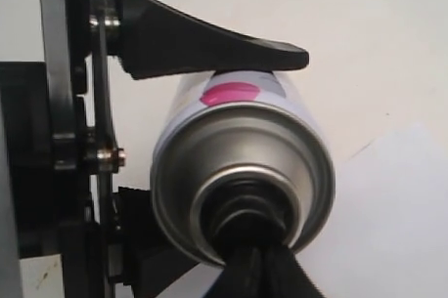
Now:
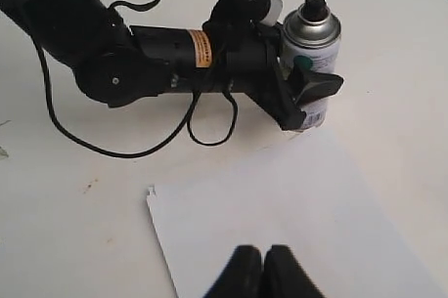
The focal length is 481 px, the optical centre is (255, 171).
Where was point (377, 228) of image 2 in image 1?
out of view
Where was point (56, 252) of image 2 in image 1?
out of view
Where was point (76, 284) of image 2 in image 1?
out of view
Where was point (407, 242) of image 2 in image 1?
out of view
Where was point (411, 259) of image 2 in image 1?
out of view
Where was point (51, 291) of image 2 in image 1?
out of view
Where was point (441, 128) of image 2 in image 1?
out of view
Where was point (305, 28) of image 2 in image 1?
out of view
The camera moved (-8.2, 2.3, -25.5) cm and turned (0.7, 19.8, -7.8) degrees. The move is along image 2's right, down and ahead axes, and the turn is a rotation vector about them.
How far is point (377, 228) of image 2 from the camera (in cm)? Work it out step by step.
Same point in image 1: out of view, so can't triangulate
Depth ≈ 48.9 cm
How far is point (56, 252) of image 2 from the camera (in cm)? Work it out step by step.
Same point in image 1: out of view, so can't triangulate
Depth ≈ 48.4 cm
